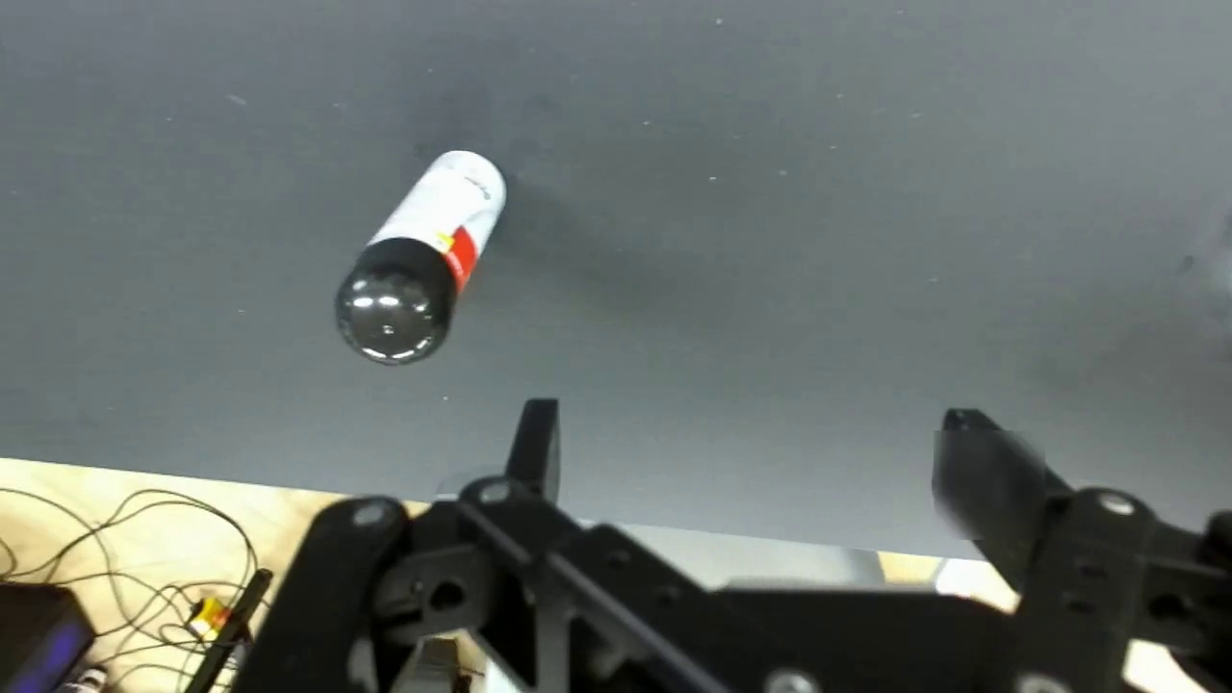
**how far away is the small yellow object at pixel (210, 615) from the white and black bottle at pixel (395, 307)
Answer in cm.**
About 221.1 centimeters, straight-line.

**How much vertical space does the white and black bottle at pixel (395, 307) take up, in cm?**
It stands 19.1 centimeters high.

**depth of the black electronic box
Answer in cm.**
About 200.1 centimeters.

